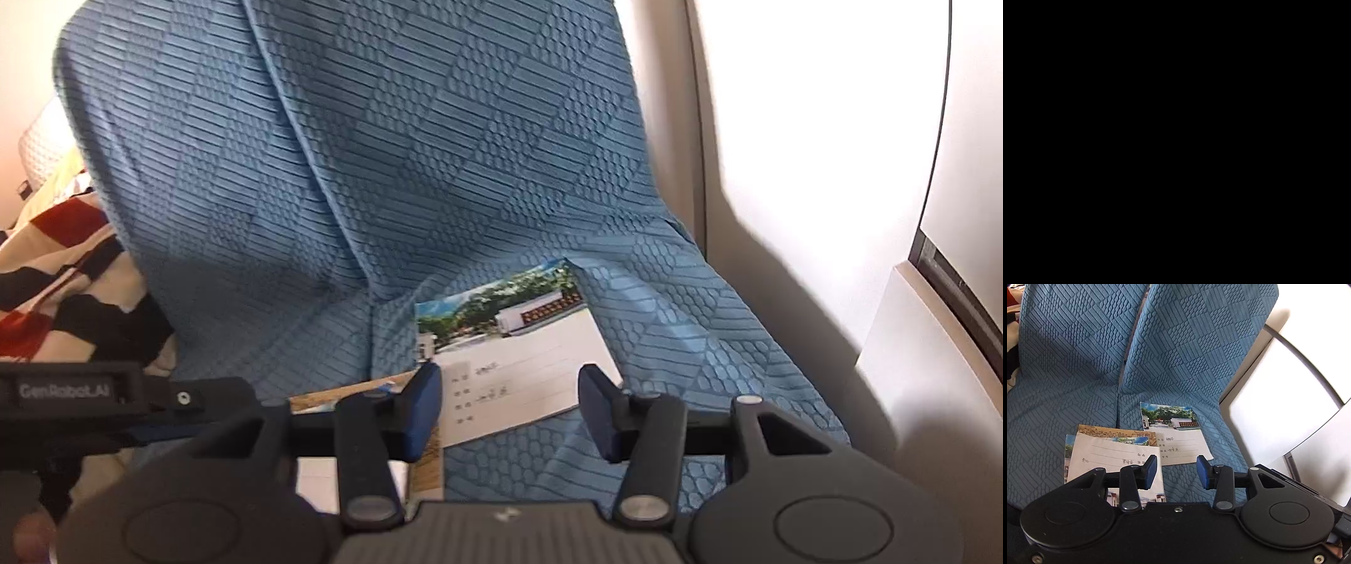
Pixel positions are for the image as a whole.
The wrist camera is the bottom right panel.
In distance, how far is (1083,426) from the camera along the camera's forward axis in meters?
0.327

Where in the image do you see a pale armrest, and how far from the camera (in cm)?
(1286, 392), 43.4 cm

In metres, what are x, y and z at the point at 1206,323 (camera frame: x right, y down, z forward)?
(0.081, -0.255, 0.374)

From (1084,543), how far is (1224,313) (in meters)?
0.490

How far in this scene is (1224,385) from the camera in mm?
555

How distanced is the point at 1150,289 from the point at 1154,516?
0.407 m

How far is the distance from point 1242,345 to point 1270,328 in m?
0.198

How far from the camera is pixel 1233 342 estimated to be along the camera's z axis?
0.436 meters

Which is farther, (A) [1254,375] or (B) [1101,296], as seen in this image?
(A) [1254,375]

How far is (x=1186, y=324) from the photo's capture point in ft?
1.194

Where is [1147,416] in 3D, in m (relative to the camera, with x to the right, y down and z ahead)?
(-0.077, -0.008, 0.438)

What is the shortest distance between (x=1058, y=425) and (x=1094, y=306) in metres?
0.298

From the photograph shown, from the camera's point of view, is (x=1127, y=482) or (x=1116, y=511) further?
(x=1127, y=482)

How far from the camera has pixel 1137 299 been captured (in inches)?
11.59

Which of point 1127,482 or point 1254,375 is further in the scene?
point 1254,375

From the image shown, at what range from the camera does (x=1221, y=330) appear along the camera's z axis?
40.0cm

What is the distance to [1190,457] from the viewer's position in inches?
15.87

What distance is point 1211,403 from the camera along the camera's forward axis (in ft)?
1.930
